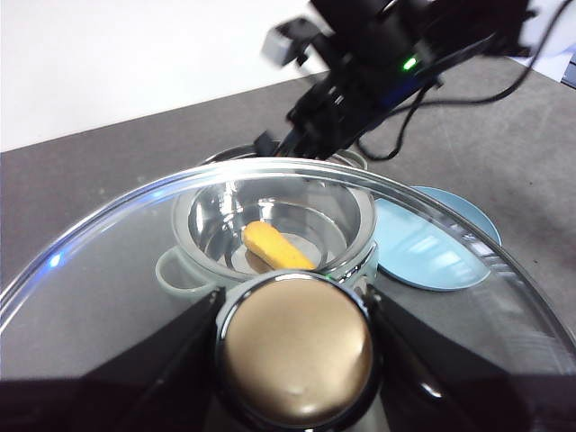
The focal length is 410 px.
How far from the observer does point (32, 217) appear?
2.099ft

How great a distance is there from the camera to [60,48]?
0.698m

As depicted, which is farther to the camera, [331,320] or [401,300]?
[401,300]

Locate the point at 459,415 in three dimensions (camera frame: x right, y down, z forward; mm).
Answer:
(28, 34, 71)

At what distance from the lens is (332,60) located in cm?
33.7

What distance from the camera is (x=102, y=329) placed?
49.2 cm

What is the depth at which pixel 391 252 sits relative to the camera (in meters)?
0.577

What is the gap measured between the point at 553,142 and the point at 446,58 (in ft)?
1.965

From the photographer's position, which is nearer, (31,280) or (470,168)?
(31,280)

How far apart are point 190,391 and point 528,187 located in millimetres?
732

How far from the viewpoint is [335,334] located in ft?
0.327

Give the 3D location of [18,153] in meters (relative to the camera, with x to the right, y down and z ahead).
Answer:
(-0.512, -0.117, 0.760)

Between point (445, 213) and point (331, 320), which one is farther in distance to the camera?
point (445, 213)

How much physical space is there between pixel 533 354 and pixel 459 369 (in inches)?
3.89

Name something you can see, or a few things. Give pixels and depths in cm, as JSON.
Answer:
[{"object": "lid", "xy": [136, 261], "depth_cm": 55.4}]

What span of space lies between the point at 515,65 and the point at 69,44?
0.982 m

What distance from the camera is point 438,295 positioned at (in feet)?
1.756

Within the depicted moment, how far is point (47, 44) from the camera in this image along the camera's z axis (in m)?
0.684
